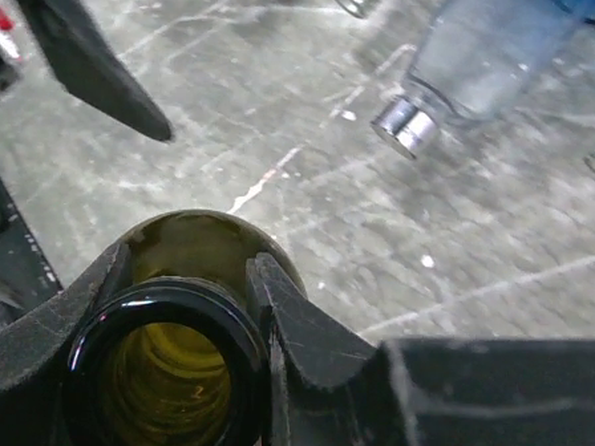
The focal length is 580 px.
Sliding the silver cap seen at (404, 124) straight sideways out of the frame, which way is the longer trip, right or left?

left

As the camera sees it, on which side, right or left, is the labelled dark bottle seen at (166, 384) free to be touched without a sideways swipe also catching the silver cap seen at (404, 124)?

left

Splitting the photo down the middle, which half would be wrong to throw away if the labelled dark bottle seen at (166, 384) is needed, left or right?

left

